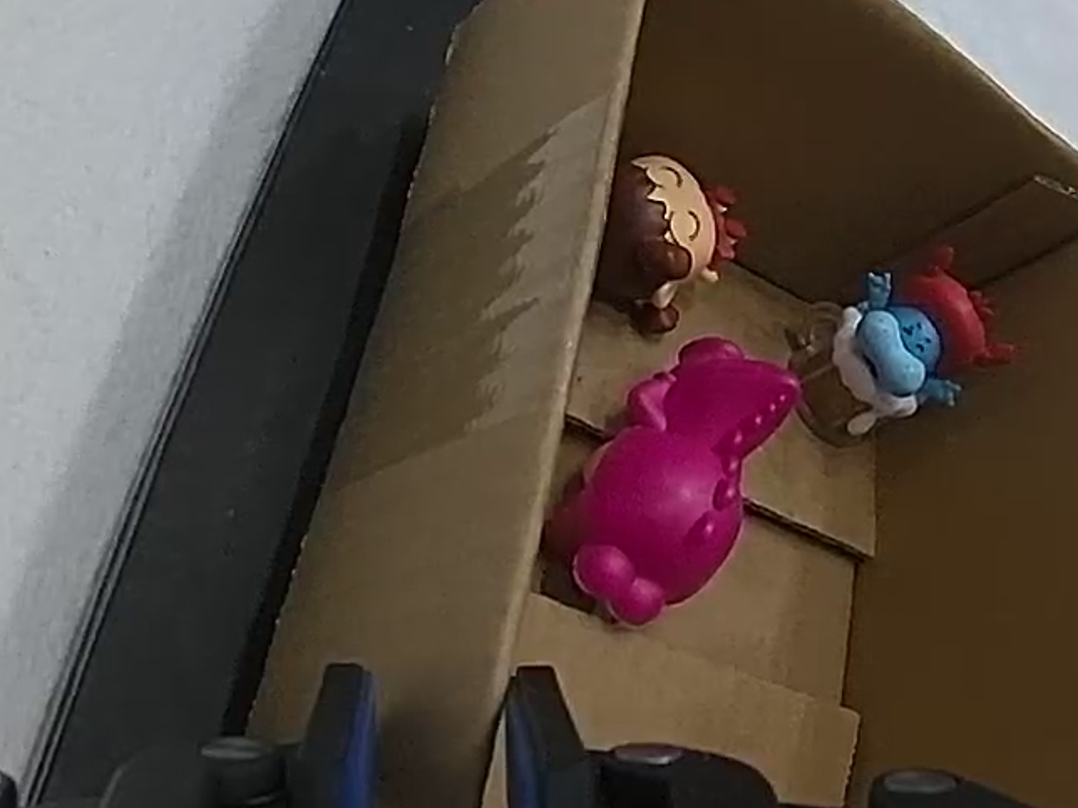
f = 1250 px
Question: The spot occupied by the cardboard box at (x=926, y=593) is where the pink dinosaur toy at (x=646, y=524) needs to end up; what move in the camera's left/right, up/down and forward/back directions gets it there? Report lengths in cm. Positive means right and down and forward.
Answer: [7.6, 2.2, 3.5]

Question: Suppose the fingers open to 7 cm. Is the pink dinosaur toy narrow enough to slip between them? Write 1 for yes and 0 for no.
Answer: 1

Question: Horizontal position check: is the black tray at (x=191, y=593) right or left of the cardboard box at (x=926, y=593) in the image?
Answer: left

